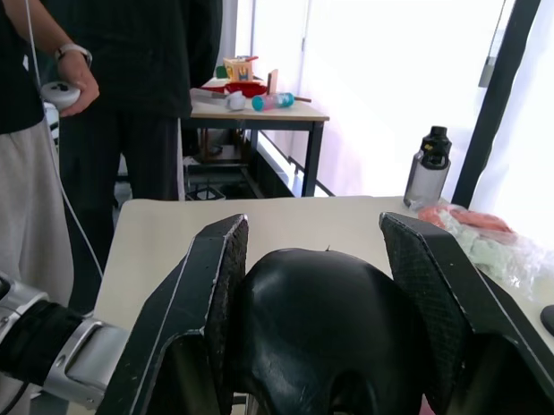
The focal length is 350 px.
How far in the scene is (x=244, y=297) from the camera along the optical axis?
7.6 cm

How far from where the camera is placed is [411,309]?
73mm

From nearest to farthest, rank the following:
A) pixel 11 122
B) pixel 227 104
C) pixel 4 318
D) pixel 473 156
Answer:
pixel 4 318 → pixel 11 122 → pixel 473 156 → pixel 227 104

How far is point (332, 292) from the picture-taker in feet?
0.232

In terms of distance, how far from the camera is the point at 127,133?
1.023 meters

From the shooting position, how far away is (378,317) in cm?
6.7

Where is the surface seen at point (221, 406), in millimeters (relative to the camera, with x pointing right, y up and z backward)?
(-10, -37, -65)

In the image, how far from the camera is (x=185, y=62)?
3.228ft

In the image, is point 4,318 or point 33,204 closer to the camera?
point 4,318

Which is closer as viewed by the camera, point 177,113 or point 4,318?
point 4,318

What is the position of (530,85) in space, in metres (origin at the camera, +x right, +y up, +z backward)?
(0.586, 0.283, -0.785)

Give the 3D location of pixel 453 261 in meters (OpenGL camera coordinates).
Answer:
(0.035, -0.011, -0.068)

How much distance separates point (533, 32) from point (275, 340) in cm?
101.8

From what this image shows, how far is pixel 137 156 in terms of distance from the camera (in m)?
1.040

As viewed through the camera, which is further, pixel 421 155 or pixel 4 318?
pixel 421 155

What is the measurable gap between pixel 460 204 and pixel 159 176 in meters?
0.882

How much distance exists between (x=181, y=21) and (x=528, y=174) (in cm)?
96.7

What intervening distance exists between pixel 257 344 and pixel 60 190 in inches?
33.76

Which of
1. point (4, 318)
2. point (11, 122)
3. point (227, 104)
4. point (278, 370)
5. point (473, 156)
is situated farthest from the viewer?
point (227, 104)

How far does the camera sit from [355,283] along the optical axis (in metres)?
0.073

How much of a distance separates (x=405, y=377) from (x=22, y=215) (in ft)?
2.628

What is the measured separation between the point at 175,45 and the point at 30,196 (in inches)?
21.21

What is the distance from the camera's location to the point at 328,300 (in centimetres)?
6.9
